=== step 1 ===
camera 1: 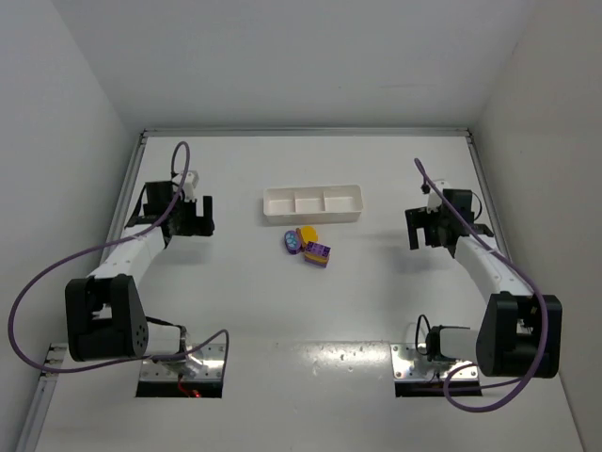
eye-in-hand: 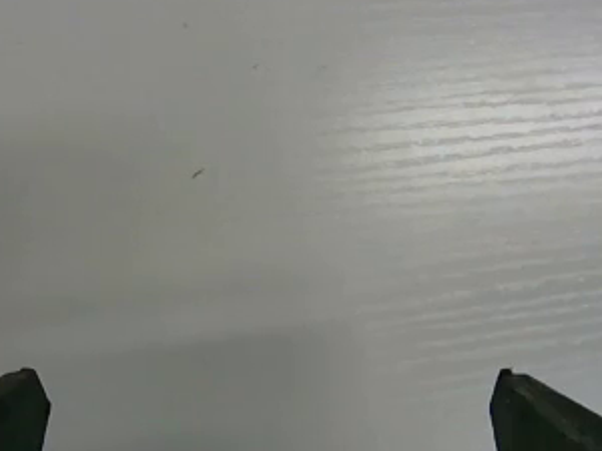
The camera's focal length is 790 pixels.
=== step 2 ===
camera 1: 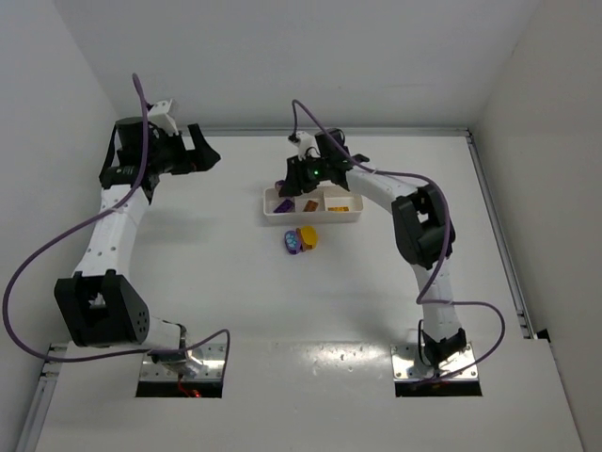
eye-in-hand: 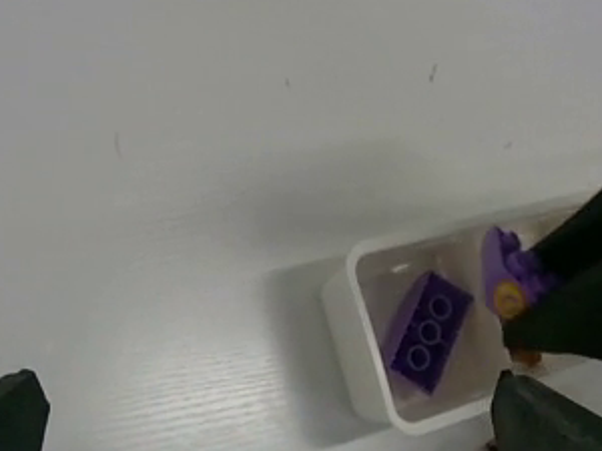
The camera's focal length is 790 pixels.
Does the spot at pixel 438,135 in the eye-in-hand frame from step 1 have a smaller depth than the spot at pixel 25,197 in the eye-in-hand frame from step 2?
yes
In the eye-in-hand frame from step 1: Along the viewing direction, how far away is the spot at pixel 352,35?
22.3 cm
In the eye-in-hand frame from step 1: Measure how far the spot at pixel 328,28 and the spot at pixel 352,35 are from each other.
0.7 cm
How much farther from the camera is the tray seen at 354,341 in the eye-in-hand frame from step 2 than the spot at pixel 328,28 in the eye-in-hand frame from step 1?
17.6 cm
